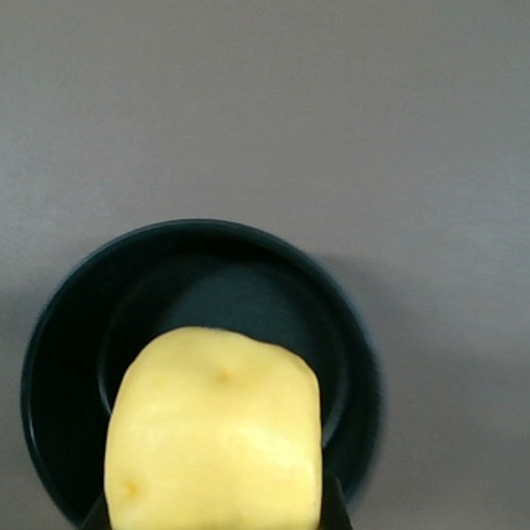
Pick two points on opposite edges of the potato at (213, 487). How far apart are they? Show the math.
Actual size: about 5.0 cm
Edges: (105, 487), (320, 487)
Size in the image = 320 - 105 = 215 px
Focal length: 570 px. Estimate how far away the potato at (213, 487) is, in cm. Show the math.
Distance from the camera = focal length * actual size / size in the image = 570 * 5.0 / 215 = 13.3 cm
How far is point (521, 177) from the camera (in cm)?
33.1
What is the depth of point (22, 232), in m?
0.358
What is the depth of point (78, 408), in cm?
32.3
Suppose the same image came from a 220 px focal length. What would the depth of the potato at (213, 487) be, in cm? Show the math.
Distance from the camera = focal length * actual size / size in the image = 220 * 5.0 / 215 = 5.1 cm
